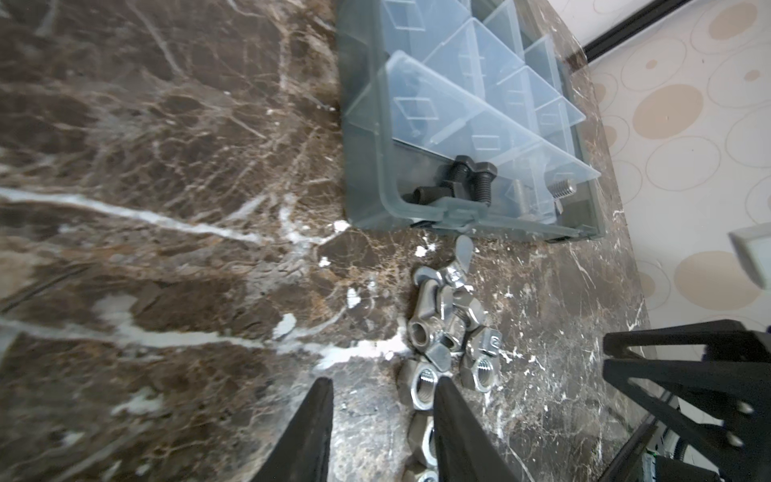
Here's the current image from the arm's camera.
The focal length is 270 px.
**If the gripper slid straight sideways into the marble, which side of the marble, as the camera sees it, would take the hit, left or right?
a: left
b: right**
b

**If rows were numbered upward starting from the bottom edge, which of the marble or the silver hex nut at (419, 375) would be in a higher-numbered row?
a: the silver hex nut
b: the marble**
b

**If you cropped rows off the top of the photo one at a time, which of the silver hex nut at (419, 375) or the marble would disappear first?
a: the silver hex nut
b: the marble**
b

**Spin the picture a full turn in its own plane. Which side of the marble is the silver hex nut at (419, 375) on then, left or right?
a: right
b: left**
a

